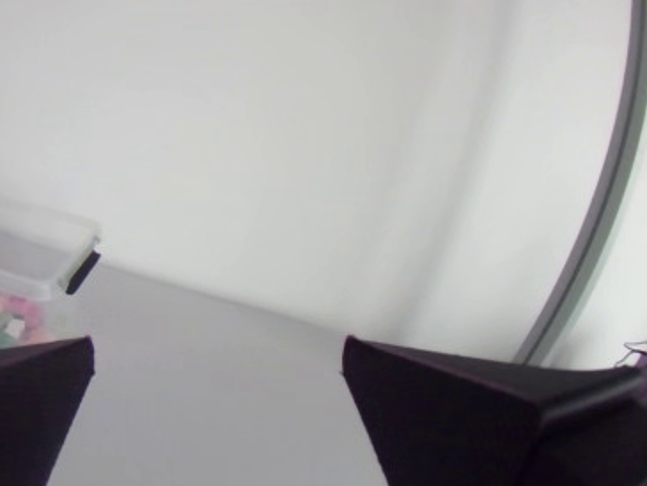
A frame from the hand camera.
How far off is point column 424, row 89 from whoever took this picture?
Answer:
Maybe 69.2 centimeters.
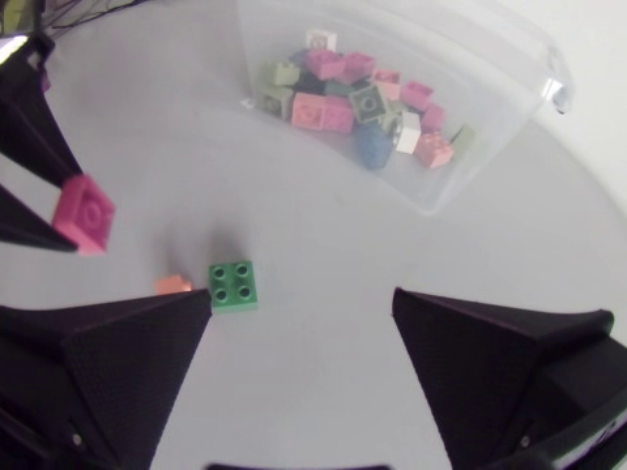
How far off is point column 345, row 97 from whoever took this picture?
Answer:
Maybe 22.2 centimeters.
